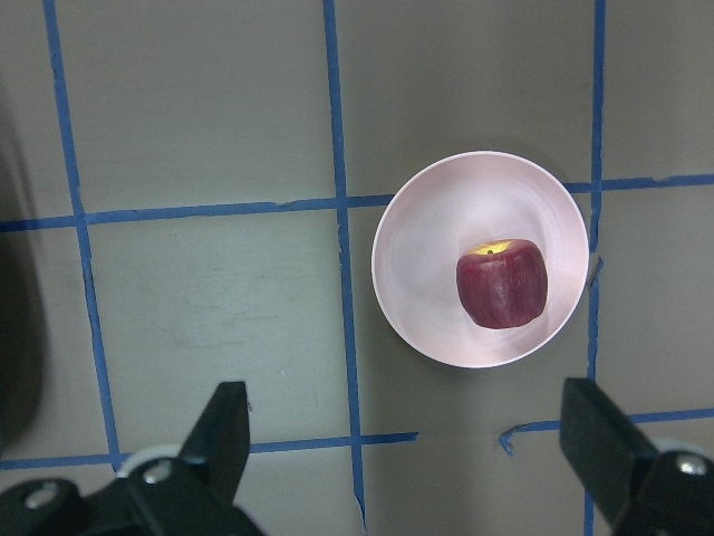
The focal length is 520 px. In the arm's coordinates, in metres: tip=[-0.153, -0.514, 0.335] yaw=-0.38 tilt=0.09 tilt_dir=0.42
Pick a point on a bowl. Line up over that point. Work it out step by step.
Bowl: at (470, 200)
Going straight down, the gripper lands at: (365, 255)
Gap right in the picture ≈ 0.098 m
Gap up in the picture ≈ 0.050 m
Picture right, in the arm's axes = (cos(yaw), sin(yaw)) = (cos(-0.38), sin(-0.38)) = (0.929, -0.371)
Picture up, in the arm's axes = (-sin(yaw), cos(yaw)) = (0.371, 0.929)
Move = gap right × picture right + gap up × picture up = 0.098 × (0.929, -0.371) + 0.050 × (0.371, 0.929) = (0.110, 0.010) m
New position = tip + move = (-0.153, -0.514) + (0.110, 0.010) = (-0.043, -0.504) m
Length of the move = √(0.110² + 0.010²) = 0.110 m
Lined up before moving (within 0.02 m)? 0.110 ≥ 0.02, so no
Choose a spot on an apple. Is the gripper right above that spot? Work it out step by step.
Apple: at (502, 276)
Going straight down, the gripper lands at: (365, 255)
Gap right in the picture ≈ 0.107 m
Gap up in the picture ≈ -0.010 m
Picture right, in the arm's axes = (cos(yaw), sin(yaw)) = (cos(-0.38), sin(-0.38)) = (0.929, -0.371)
Picture up, in the arm's axes = (-sin(yaw), cos(yaw)) = (0.371, 0.929)
Move = gap right × picture right + gap up × picture up = 0.107 × (0.929, -0.371) + (-0.010) × (0.371, 0.929) = (0.096, -0.049) m
New position = tip + move = (-0.153, -0.514) + (0.096, -0.049) = (-0.057, -0.563) m
Length of the move = √(0.096² + (-0.049)²) = 0.108 m
Lined up (within 0.02 m)? 0.108 ≥ 0.02, so no
